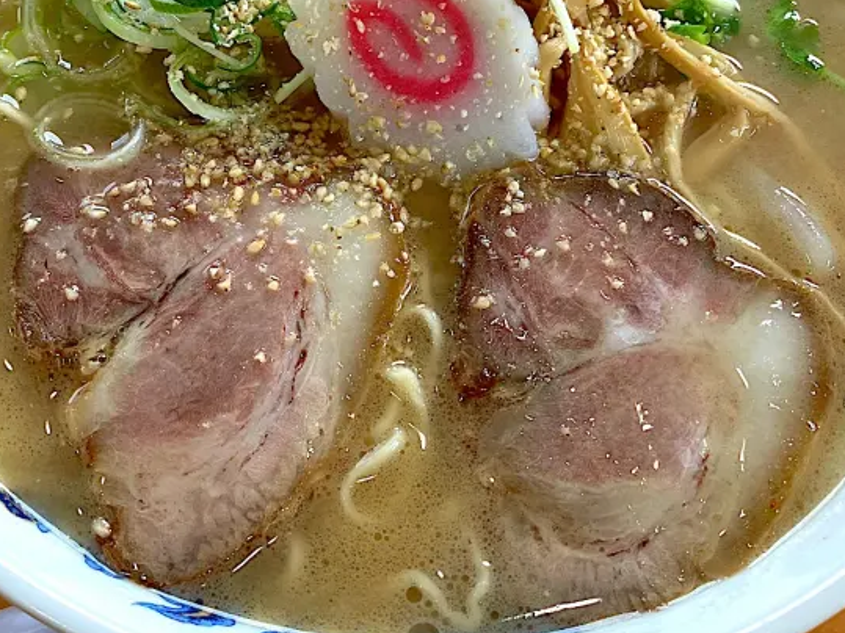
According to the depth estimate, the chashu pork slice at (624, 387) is 228 mm from the camera.
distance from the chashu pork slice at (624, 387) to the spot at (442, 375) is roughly 30 mm
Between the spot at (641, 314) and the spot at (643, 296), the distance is 3 mm.
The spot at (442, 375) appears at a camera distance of 235 mm.
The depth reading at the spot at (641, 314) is 234 mm.
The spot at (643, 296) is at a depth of 235 mm.
